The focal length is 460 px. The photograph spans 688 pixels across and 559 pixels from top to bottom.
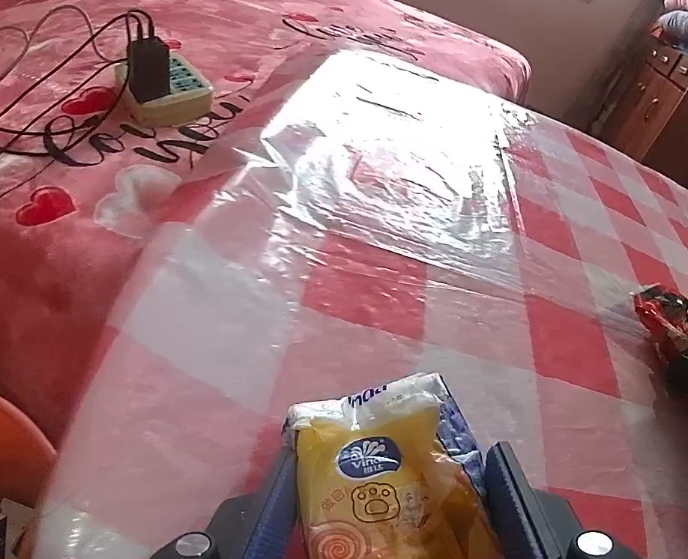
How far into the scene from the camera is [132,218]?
0.34 meters

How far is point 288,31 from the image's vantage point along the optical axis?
80.9cm

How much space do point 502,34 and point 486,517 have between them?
8.953 ft

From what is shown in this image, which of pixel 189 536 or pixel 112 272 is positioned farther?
pixel 112 272

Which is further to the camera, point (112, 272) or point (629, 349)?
point (112, 272)

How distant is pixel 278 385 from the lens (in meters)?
0.16

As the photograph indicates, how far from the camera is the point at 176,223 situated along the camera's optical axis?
6.89 inches

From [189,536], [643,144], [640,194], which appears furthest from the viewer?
[643,144]

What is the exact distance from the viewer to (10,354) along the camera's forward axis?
0.892ft

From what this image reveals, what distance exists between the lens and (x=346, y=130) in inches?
12.70

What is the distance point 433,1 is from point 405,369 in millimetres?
2716

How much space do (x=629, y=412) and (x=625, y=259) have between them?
15.7 cm

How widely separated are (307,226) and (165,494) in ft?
0.49

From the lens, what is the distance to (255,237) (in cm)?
20.3

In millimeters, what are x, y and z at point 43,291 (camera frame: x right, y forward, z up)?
(-214, 276, -1)

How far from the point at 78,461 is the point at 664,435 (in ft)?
0.83

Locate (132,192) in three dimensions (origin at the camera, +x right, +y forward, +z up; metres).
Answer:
(-0.184, 0.366, 0.079)

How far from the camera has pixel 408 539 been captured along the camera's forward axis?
9.5 centimetres

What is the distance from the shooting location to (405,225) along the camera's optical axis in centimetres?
25.3

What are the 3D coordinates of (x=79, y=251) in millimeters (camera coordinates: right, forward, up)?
(-192, 294, 26)

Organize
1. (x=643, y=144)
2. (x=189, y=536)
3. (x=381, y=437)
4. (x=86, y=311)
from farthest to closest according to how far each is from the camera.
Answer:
(x=643, y=144) → (x=86, y=311) → (x=381, y=437) → (x=189, y=536)

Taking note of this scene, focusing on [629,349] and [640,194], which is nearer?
[629,349]

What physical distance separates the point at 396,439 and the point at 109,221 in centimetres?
30.9
